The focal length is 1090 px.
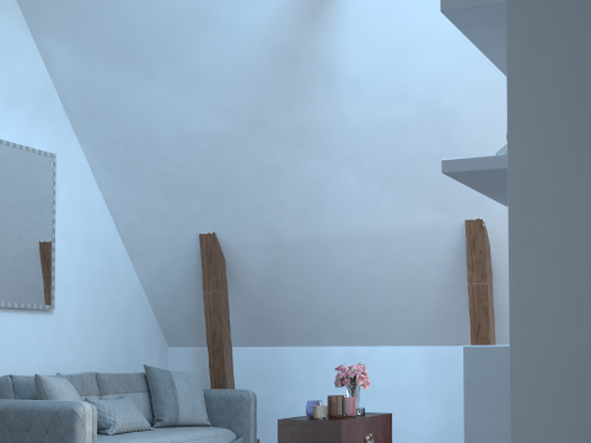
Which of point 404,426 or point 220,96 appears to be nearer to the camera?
point 220,96

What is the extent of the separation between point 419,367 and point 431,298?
660 millimetres

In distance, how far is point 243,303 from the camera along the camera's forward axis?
919cm

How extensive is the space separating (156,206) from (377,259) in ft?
6.10

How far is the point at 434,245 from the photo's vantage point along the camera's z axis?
8.21 meters

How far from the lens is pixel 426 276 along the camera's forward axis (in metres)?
8.40

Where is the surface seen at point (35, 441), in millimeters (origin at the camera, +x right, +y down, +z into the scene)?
(-1547, 1302, 6419)

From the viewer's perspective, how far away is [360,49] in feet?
24.5

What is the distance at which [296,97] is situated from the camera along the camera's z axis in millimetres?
7853

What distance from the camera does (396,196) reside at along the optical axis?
8066 mm

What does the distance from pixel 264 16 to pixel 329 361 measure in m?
3.06

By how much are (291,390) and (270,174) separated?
204cm

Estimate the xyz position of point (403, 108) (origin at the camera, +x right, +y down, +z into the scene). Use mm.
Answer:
(751, -775, 7623)

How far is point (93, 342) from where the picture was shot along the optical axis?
28.7 feet

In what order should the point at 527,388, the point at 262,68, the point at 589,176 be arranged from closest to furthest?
1. the point at 589,176
2. the point at 527,388
3. the point at 262,68

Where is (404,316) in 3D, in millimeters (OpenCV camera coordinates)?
(879, 766, 8711)

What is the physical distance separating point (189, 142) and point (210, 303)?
137cm

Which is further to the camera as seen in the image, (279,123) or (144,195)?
(144,195)

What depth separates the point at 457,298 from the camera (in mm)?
8424

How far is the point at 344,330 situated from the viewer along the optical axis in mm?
9001

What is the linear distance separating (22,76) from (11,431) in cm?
286

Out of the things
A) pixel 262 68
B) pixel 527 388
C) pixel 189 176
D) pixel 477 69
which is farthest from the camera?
pixel 189 176

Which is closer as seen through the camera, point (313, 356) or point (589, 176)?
point (589, 176)
